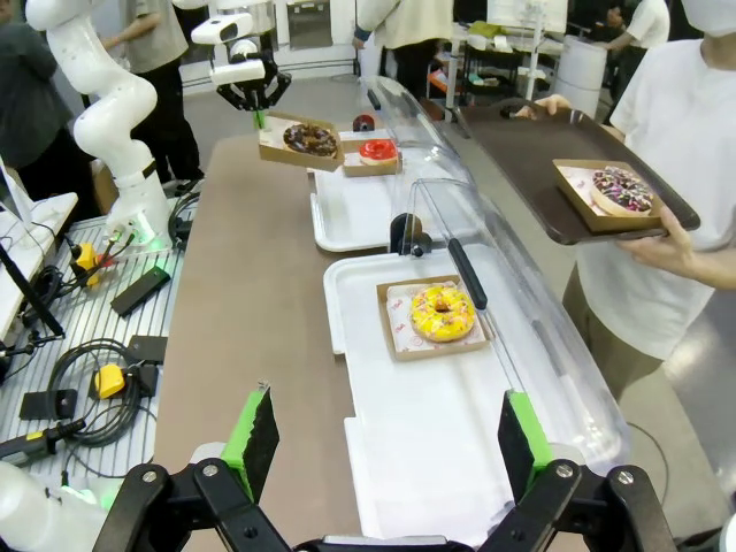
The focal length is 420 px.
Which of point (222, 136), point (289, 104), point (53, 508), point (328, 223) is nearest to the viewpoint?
point (53, 508)

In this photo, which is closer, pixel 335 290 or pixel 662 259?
pixel 662 259

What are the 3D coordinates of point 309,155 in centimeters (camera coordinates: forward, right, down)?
(64.5, -9.5, -20.9)

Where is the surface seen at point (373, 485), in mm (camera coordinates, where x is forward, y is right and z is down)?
(437, 5, 225)

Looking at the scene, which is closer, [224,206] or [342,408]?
[342,408]

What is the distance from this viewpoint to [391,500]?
0.42 meters

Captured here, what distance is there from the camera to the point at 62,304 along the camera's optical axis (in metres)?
0.84

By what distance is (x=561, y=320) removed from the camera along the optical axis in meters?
0.41

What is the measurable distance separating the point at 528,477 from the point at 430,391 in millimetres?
433

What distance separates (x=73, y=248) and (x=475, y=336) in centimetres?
91.8

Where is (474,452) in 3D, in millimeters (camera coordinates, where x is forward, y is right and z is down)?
(463, 125, 198)

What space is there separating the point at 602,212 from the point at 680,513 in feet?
4.61

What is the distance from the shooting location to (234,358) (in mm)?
576

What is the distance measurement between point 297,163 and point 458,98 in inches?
112.66

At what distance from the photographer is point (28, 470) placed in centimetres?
53.4

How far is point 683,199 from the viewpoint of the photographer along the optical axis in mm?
490

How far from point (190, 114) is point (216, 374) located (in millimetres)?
3660

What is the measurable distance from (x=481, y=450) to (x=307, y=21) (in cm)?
432.1

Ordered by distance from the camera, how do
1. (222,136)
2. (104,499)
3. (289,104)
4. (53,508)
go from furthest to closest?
(289,104), (222,136), (104,499), (53,508)

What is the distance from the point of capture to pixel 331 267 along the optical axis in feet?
2.17

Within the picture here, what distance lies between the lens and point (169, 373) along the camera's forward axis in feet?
1.82

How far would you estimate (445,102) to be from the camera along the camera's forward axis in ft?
10.91

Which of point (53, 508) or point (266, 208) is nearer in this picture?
point (53, 508)
